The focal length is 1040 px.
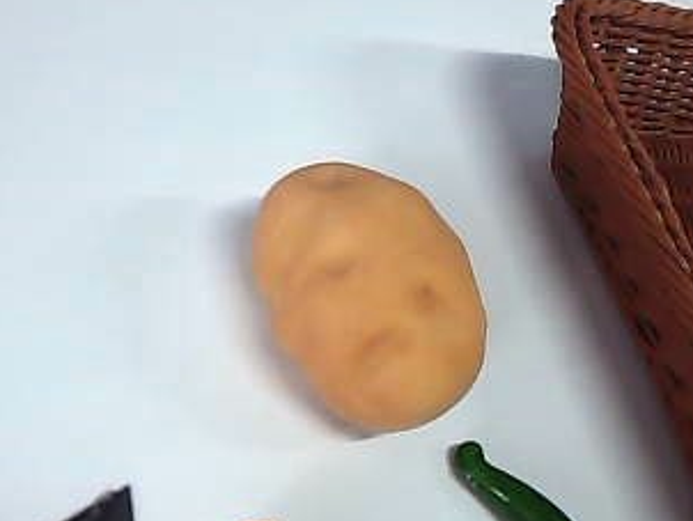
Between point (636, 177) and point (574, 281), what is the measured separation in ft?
0.24

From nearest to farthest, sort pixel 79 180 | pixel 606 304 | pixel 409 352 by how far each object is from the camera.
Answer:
pixel 409 352 → pixel 79 180 → pixel 606 304

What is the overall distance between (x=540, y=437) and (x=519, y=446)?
0.01m

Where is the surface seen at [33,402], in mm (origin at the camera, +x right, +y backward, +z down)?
(-89, -302, 41)

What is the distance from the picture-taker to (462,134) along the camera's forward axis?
45.2 cm

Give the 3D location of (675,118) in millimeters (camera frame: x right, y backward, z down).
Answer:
(154, -482, -67)

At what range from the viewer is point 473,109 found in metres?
0.47

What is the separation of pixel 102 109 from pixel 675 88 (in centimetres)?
25.3

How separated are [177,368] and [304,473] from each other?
0.05 m

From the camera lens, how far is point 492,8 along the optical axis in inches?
20.40

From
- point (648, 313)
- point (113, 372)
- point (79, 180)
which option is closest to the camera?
point (113, 372)

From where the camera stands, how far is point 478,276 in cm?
40.6

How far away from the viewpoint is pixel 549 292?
1.369 feet

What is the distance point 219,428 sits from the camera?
322mm

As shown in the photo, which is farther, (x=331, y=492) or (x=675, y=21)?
(x=675, y=21)

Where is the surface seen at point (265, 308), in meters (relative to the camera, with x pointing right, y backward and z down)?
(-0.028, -0.356, 0.016)

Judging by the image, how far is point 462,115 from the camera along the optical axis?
0.46 metres

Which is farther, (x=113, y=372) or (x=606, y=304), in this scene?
(x=606, y=304)

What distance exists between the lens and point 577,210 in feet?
1.44

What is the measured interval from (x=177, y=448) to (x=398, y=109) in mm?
192

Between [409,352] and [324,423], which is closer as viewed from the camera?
[409,352]

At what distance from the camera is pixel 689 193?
46.8cm

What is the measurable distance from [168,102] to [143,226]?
0.06 meters
